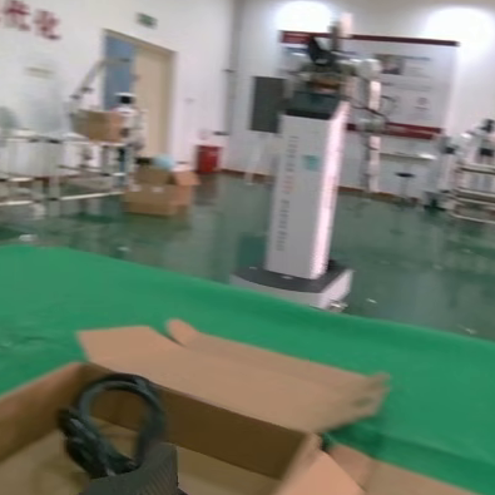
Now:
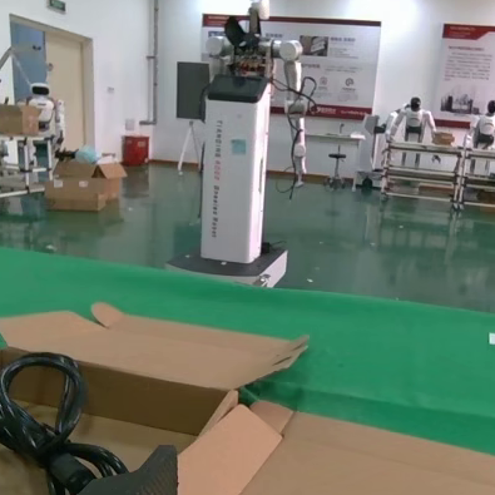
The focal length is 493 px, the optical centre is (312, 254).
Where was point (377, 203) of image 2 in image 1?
[444, 225]
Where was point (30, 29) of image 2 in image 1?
[121, 42]
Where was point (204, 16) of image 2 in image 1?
[283, 33]
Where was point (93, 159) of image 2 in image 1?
[168, 167]
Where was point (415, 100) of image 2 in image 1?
[489, 122]
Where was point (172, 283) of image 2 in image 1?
[245, 303]
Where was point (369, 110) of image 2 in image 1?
[439, 130]
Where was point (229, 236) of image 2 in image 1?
[296, 251]
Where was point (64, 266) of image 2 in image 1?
[141, 276]
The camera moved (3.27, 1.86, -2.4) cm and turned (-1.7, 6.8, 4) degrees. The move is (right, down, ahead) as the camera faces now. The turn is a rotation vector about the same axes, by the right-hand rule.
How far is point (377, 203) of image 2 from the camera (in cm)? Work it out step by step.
Match in image 1: (444, 225)
Lens distortion: small
Corrected for the turn = (444, 225) rotated by (1.7, -6.8, -4) degrees = (380, 204)
Parallax in x = 380 - 377 = 3 px, too small to triangulate
Estimated depth ≈ 587.3 cm
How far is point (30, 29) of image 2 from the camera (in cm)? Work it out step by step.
Match in image 1: (121, 42)
Lens distortion: small
Corrected for the turn = (121, 42) rotated by (1.7, -6.8, -4) degrees = (31, 28)
Parallax in x = 31 - 30 = 1 px, too small to triangulate
Estimated depth ≈ 534.9 cm
